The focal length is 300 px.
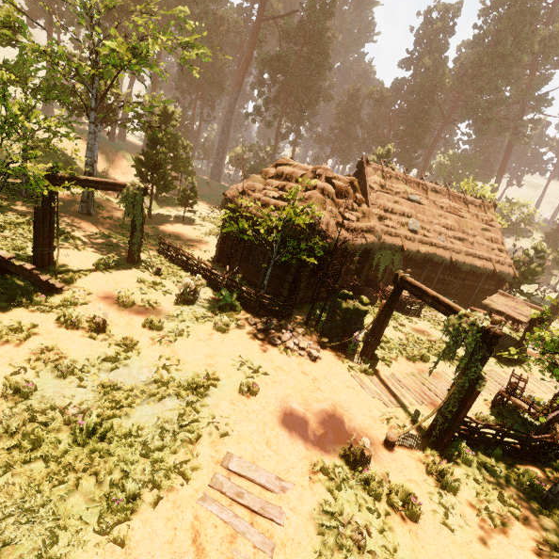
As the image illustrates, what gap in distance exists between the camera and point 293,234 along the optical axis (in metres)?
13.2

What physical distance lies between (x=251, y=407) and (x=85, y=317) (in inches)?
228

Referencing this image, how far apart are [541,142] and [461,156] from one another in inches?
1440

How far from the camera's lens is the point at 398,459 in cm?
744

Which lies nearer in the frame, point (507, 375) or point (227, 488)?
point (227, 488)

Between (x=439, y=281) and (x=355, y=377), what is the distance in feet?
47.3

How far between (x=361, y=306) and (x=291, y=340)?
2993 millimetres

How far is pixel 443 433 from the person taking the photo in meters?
8.05

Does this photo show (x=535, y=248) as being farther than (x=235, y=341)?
Yes

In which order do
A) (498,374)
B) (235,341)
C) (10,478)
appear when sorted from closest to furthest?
(10,478) → (235,341) → (498,374)

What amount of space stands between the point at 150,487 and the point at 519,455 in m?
9.60

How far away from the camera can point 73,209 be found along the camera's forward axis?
1851 centimetres

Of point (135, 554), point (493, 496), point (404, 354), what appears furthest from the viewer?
point (404, 354)

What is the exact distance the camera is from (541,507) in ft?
23.3

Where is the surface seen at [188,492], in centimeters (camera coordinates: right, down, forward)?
(-158, 370, 516)

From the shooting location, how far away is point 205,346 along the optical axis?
9.32m

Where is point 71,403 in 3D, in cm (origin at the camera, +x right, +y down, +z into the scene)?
(-425, 253, 600)

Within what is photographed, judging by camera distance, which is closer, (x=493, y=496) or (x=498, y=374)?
(x=493, y=496)

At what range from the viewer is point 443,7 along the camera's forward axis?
1929 inches

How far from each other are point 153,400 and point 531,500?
30.0 ft

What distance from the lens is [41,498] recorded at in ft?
14.1

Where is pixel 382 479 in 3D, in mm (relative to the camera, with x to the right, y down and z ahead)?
(2230, 4354, 6591)

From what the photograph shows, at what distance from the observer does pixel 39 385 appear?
6.14 m
